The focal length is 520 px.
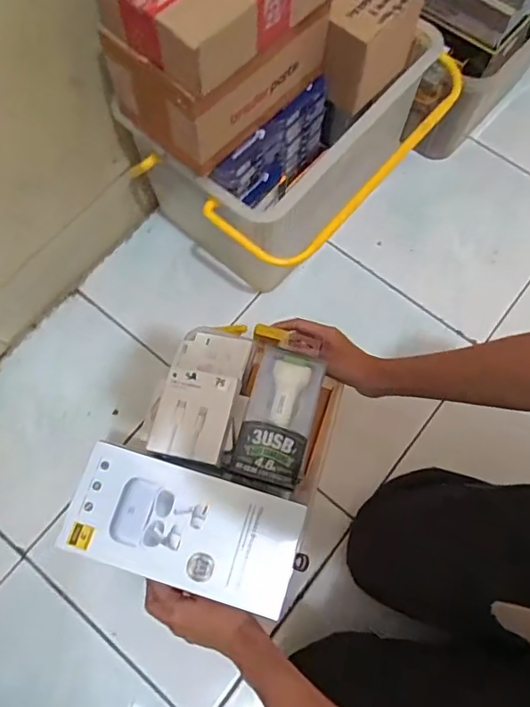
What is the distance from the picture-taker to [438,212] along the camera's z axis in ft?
2.669

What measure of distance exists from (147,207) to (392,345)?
0.422 metres

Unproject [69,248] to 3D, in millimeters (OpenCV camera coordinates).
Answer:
(-272, -147, 718)

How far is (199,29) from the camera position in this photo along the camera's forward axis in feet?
1.299

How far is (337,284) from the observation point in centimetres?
77.3

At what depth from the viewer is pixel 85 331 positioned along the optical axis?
744 mm

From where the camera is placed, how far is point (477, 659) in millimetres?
527

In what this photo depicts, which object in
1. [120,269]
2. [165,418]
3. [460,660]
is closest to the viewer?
[165,418]

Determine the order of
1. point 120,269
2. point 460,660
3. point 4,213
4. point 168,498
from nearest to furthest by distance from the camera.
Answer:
point 168,498 < point 460,660 < point 4,213 < point 120,269

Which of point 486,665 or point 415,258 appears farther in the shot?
point 415,258

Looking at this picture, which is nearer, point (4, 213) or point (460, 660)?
point (460, 660)

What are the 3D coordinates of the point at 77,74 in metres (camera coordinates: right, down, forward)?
(-0.194, -0.290, 0.533)

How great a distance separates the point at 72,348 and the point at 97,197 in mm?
213

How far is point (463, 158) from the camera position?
0.831 m

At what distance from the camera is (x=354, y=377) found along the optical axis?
539 mm

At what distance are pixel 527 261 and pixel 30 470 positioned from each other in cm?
77.8

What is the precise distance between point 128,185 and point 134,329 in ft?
0.663

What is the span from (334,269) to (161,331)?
0.895 ft

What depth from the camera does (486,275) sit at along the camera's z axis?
0.774 m

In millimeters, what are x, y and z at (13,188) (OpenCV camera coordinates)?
(-281, -186, 579)

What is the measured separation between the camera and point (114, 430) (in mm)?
707

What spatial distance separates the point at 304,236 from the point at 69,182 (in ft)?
1.042

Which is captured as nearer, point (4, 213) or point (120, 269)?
point (4, 213)
